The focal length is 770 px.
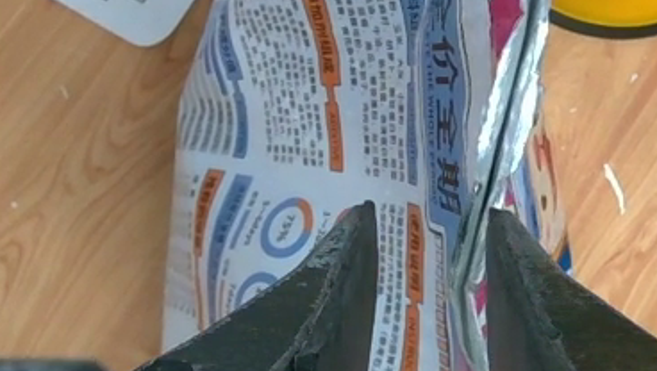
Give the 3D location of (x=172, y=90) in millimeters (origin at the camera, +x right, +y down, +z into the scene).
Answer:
(-84, -53, 438)

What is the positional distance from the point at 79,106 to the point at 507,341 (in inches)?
14.66

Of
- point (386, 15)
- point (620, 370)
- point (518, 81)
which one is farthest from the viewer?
point (386, 15)

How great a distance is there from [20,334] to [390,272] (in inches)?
9.92

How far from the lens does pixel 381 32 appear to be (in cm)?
24.8

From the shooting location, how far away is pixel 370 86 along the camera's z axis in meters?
0.26

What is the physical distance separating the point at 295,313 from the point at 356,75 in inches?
7.12

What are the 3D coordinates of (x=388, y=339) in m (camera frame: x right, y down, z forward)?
(0.021, 0.051, 0.262)

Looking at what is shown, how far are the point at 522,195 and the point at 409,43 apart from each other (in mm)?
61

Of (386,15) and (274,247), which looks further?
(274,247)

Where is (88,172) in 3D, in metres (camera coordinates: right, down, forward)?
(-0.126, -0.008, 0.435)

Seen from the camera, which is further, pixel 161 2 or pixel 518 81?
pixel 161 2

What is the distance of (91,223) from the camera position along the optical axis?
1.429 feet

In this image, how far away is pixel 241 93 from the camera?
32.6 cm

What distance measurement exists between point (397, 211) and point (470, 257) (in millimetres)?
97

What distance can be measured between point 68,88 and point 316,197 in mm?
201

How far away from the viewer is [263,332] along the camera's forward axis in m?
0.09

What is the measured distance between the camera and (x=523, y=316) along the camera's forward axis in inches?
3.61

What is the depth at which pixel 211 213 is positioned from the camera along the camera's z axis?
32.9 cm

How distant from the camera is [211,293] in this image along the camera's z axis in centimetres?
32.2

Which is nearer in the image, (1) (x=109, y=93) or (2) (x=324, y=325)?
(2) (x=324, y=325)

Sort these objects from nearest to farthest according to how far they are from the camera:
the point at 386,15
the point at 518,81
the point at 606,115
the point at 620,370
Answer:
the point at 620,370 → the point at 518,81 → the point at 386,15 → the point at 606,115

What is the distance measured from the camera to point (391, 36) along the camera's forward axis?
0.803 feet
